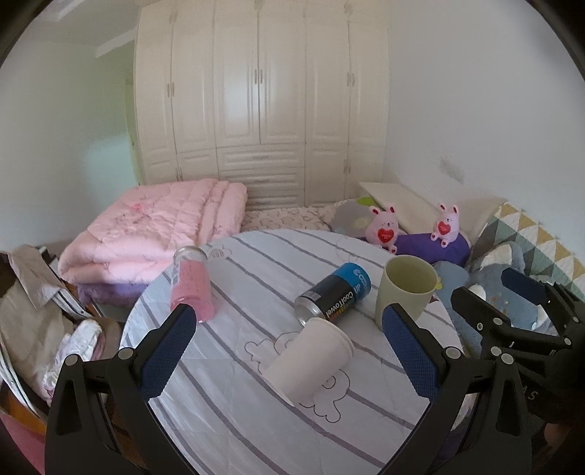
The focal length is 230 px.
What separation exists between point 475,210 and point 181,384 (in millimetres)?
1406

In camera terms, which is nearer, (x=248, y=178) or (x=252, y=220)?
(x=252, y=220)

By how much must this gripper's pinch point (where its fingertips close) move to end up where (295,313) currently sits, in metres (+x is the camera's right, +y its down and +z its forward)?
(0.012, 0.071, 0.183)

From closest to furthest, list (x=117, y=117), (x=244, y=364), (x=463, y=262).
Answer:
1. (x=244, y=364)
2. (x=463, y=262)
3. (x=117, y=117)

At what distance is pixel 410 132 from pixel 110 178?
11.780ft

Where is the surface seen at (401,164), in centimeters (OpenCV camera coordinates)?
(97.3, -64.8, 166.8)

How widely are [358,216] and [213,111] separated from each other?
4.914ft

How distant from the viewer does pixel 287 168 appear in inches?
77.61

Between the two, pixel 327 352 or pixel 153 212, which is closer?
pixel 327 352

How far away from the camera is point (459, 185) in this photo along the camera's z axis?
102.7 cm

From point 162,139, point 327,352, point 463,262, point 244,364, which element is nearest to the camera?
point 327,352

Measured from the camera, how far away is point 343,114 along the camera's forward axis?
1.736 m

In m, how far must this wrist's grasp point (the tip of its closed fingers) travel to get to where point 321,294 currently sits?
0.172

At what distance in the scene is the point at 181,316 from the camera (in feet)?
0.298

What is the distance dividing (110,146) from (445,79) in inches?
149.02

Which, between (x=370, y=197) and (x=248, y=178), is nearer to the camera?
(x=370, y=197)

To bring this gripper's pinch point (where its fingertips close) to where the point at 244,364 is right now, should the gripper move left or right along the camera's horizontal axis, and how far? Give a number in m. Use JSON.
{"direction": "left", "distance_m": 0.056}

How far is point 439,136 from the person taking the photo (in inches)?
44.54

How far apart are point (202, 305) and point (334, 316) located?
0.606 feet

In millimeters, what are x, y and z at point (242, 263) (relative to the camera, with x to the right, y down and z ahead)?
(-90, 47, 443)

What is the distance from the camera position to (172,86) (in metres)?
1.467

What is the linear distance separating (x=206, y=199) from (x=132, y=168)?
261.6 cm

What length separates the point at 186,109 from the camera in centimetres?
161.0

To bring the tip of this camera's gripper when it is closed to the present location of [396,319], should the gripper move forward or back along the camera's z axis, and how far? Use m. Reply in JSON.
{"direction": "back", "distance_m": 0.039}

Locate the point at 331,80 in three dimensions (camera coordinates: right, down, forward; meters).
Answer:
(0.382, -1.395, 1.571)

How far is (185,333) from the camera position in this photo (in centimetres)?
9.2

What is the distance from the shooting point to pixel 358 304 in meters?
0.347
